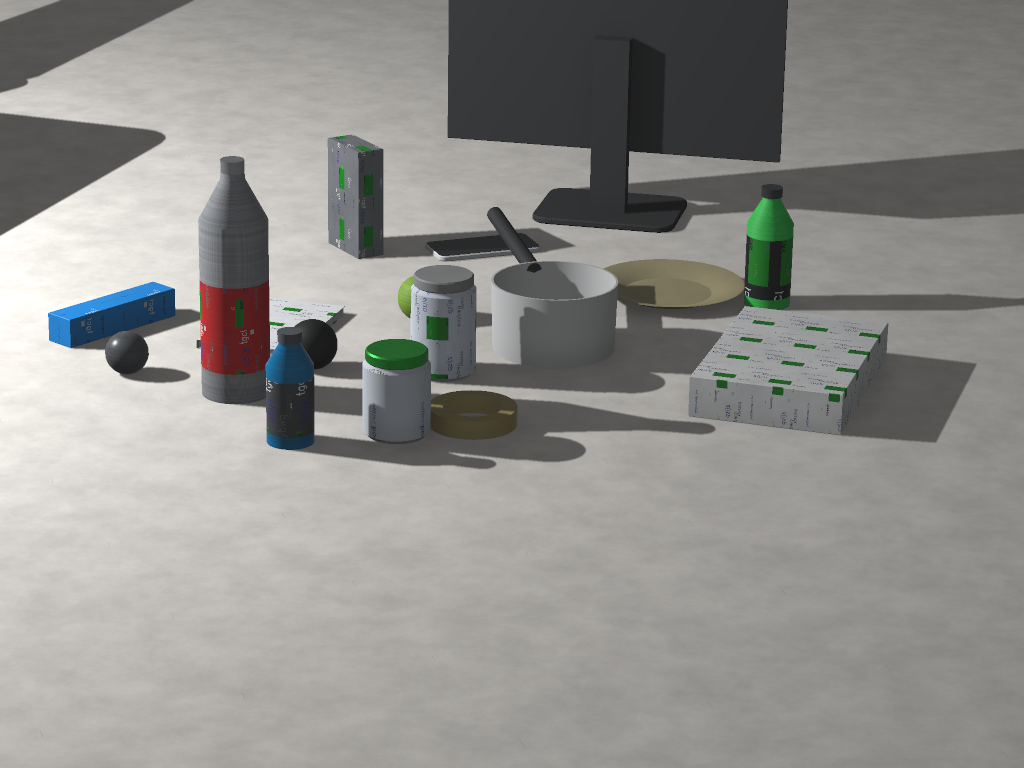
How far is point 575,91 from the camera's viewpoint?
4.557 metres

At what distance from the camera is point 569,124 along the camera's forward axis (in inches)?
180.17

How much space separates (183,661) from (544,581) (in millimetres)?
434

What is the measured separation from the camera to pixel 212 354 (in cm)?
378.7

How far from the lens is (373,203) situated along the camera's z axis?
4.359 meters

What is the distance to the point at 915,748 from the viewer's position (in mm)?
2930

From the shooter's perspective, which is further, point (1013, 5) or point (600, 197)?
point (1013, 5)

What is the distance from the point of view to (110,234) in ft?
14.665

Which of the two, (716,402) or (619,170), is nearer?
(716,402)

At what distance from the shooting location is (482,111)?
15.093 feet

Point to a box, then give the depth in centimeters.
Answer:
[111,314], 403.0 centimeters

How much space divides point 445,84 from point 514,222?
2.766 ft

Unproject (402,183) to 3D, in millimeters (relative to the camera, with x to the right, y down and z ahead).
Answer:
(-174, -319, 4748)

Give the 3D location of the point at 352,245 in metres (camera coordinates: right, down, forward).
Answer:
(-0.234, -0.203, 4.383)

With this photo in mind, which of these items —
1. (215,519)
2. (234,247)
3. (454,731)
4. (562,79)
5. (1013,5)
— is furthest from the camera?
(1013,5)

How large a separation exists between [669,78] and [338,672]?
1686mm

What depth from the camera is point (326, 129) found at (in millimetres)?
5044

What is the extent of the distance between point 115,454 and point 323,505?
303 millimetres
